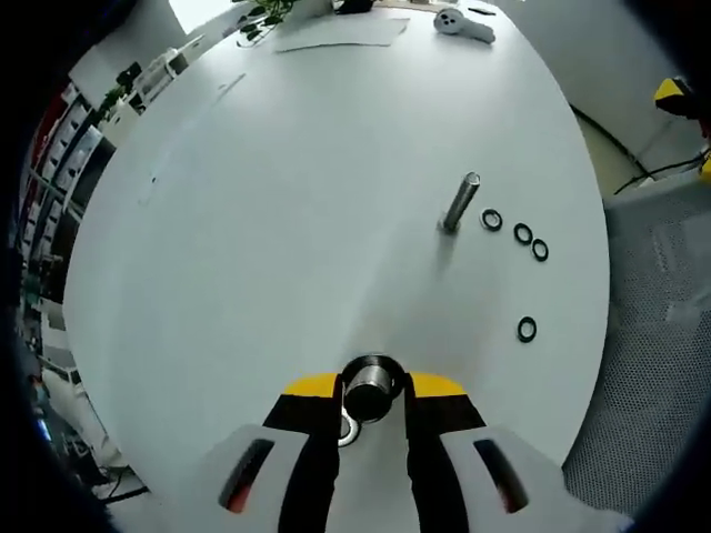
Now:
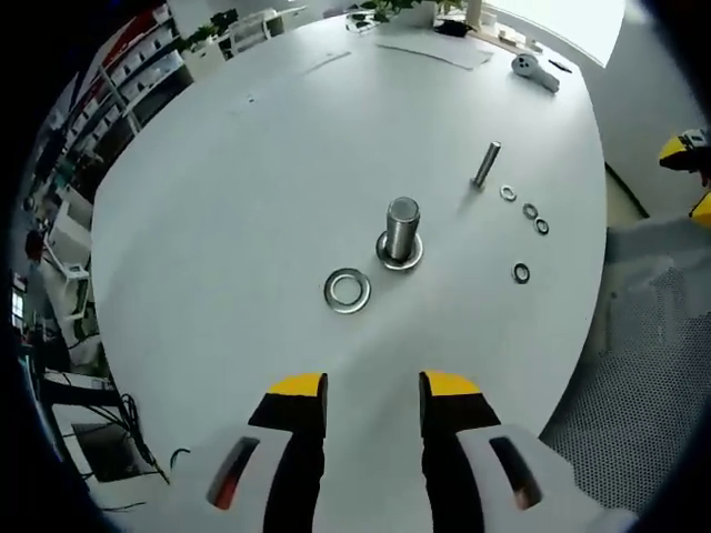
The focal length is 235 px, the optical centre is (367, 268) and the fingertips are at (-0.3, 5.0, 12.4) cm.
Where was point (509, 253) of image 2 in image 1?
[511, 304]
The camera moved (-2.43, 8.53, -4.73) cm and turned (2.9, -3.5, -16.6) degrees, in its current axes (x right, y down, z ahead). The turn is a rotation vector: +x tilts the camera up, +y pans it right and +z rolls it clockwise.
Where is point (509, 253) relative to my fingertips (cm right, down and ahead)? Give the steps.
Match in image 1: (511, 304)
Lens distortion: too large to triangulate
Depth by eye ≈ 18.7 cm
Right of the camera ≈ 13.0 cm
Down from the camera ≈ -1.4 cm
From the fingertips = (right, down, depth) - fingertips = (13.0, -1.4, 18.7) - (-0.3, 5.0, 12.4) = (13.3, -6.4, 6.3) cm
Between the fingers? no
